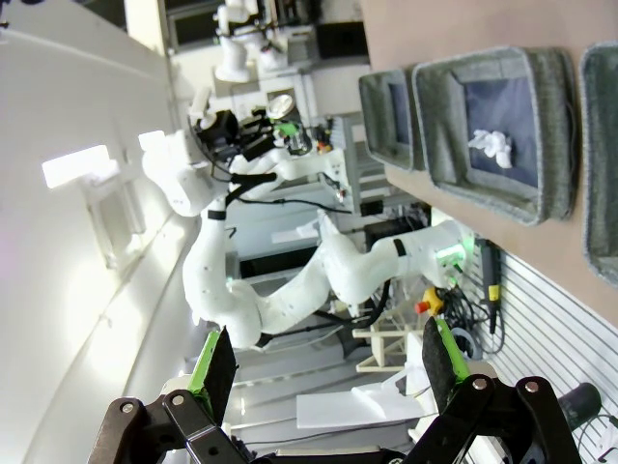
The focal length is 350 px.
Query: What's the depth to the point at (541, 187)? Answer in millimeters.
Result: 340 millimeters
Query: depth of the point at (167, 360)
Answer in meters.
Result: 3.357 meters
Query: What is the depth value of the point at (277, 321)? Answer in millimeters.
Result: 917 millimeters
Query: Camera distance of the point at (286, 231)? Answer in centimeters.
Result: 331.0 centimeters
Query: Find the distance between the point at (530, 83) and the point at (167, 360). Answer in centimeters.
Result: 377.4 centimeters
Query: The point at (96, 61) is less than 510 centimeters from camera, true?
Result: yep
